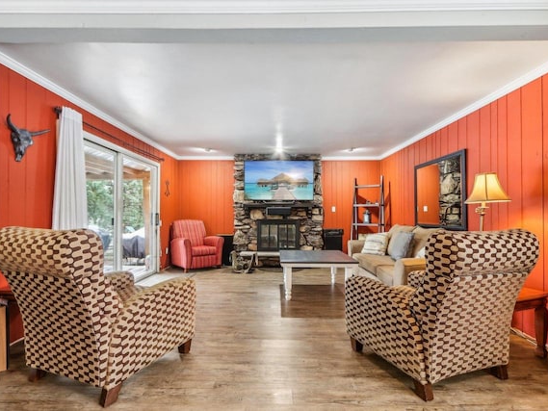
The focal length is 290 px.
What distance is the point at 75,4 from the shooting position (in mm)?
1781

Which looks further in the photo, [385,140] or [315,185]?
[315,185]

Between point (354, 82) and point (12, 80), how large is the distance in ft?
9.73

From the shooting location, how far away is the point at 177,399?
1.76 metres

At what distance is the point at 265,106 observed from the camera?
336 cm

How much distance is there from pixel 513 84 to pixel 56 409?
170 inches

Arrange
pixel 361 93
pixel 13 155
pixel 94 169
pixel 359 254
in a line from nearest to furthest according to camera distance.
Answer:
1. pixel 13 155
2. pixel 361 93
3. pixel 94 169
4. pixel 359 254

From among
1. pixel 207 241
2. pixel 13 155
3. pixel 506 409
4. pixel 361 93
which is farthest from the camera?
pixel 207 241

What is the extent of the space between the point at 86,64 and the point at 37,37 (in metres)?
0.58

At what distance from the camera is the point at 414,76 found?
8.56 ft

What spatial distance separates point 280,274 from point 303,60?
3.73 m

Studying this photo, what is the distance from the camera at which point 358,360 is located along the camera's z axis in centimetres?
216

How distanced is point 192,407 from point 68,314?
874 mm

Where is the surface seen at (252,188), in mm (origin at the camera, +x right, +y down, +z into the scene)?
(-437, -366, 6076)

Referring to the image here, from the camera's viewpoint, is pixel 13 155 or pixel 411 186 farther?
pixel 411 186

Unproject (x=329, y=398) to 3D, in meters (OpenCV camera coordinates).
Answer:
(0.34, 1.17, 1.74)

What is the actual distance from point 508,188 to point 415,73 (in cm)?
145

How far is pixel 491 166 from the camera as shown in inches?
118

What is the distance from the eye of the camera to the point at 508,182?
9.07 feet

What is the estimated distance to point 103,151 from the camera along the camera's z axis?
3867 mm

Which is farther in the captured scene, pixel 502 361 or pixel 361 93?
pixel 361 93

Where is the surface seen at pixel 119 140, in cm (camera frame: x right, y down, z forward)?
(-213, -91, 405)

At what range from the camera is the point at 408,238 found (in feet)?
12.6
